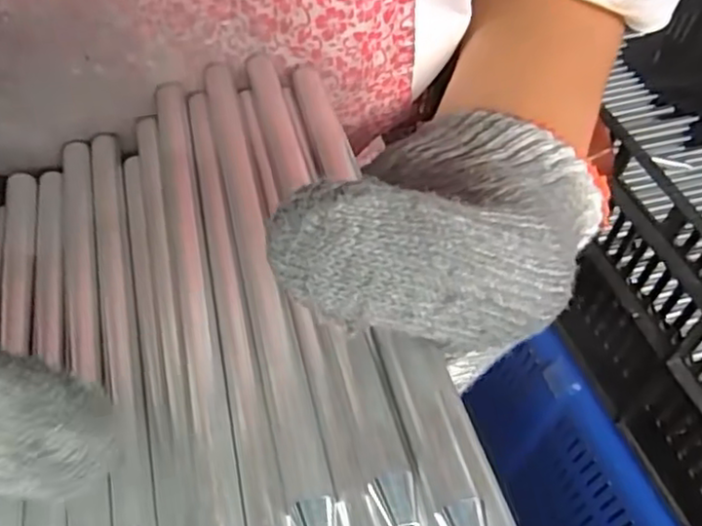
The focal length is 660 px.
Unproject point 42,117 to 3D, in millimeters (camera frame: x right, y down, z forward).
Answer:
(-94, -44, 199)

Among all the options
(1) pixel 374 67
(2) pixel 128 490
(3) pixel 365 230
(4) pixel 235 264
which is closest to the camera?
(3) pixel 365 230

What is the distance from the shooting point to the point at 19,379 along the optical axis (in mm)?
123

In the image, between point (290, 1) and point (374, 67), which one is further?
point (374, 67)

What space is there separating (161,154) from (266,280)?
6.7cm

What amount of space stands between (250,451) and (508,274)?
0.197 ft

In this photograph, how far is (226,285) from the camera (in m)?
0.156

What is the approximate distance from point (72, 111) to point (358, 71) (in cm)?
9.1

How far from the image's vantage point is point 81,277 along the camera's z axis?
6.82 inches

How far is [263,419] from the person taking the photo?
0.131m

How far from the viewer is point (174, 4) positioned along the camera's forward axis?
0.627ft

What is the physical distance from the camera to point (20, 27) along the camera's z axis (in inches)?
6.80

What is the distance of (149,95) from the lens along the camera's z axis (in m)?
0.208

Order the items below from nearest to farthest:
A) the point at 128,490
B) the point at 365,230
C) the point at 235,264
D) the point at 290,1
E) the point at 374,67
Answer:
the point at 365,230, the point at 128,490, the point at 235,264, the point at 290,1, the point at 374,67

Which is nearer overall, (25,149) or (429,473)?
(429,473)

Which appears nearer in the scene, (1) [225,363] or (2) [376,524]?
(2) [376,524]

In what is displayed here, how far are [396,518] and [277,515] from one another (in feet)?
0.072

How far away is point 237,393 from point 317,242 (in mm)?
43

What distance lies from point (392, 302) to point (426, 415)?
23 mm

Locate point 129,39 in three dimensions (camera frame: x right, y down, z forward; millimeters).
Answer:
(-66, -66, 196)

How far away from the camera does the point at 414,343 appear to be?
132 mm

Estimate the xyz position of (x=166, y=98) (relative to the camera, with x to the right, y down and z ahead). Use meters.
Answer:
(-0.057, -0.050, 0.204)

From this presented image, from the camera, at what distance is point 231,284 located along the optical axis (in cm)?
15.5
